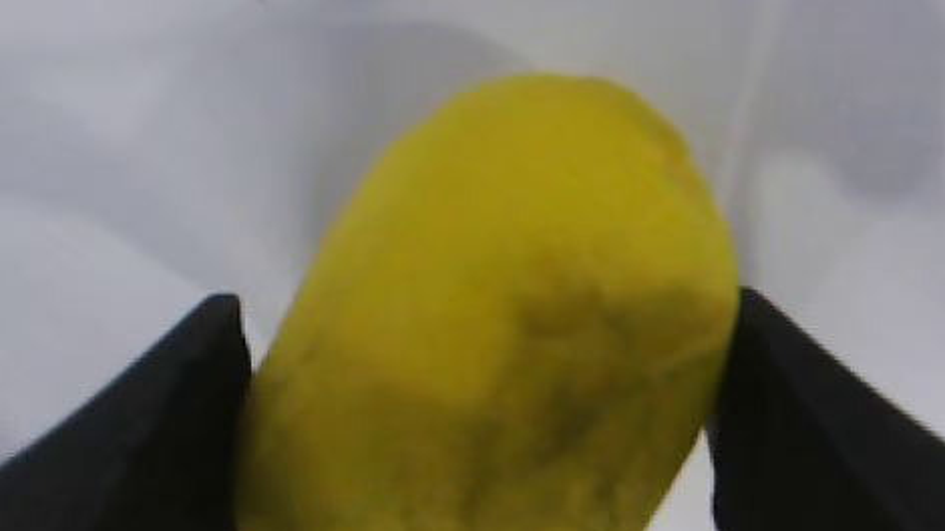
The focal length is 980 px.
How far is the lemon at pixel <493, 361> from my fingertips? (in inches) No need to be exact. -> 1 inch
